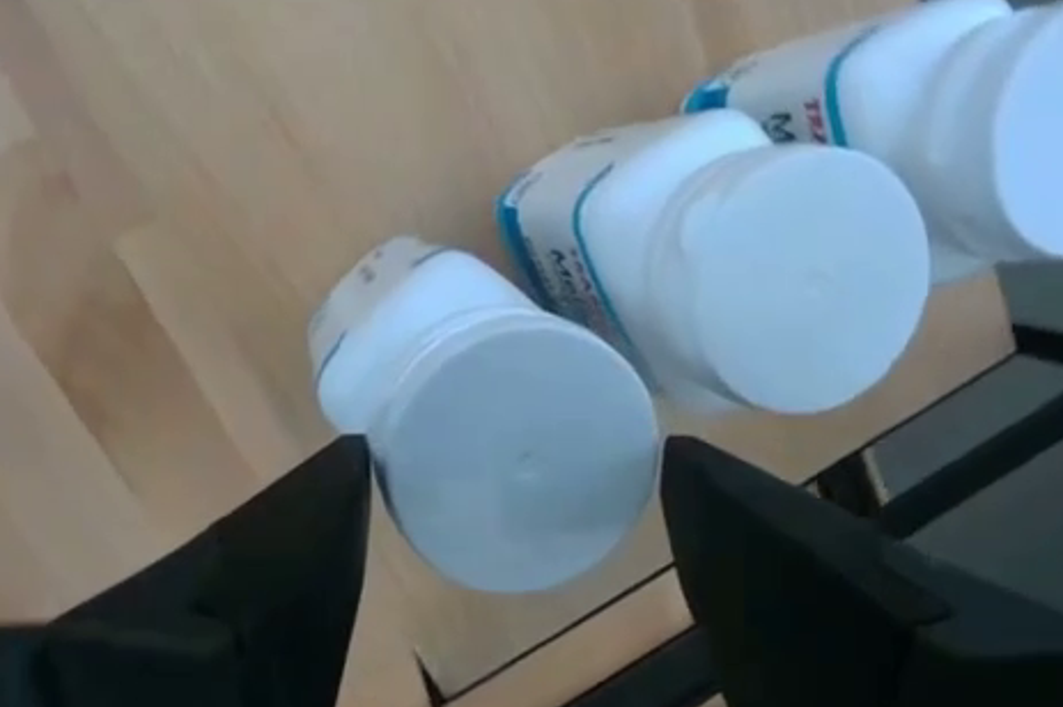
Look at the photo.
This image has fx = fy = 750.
Q1. To reach the white cap at 788,281 from the image centre, should the gripper move towards or away from the image's right edge?
A1. towards

Q2. In the camera's image, would moving the white bottle at 1018,104 straight to the left head it toward the white-capped bottle at 722,246?
A2. yes

Q3. Is the strip of image to the left of the white-capped bottle at 722,246 narrower than the strip to its right?
A3. no

Q4. If a robot asked for the item further right, in the camera's view, chose wrongly, which did it take, the white cap at 788,281 or the white bottle at 1018,104?
A4. the white cap

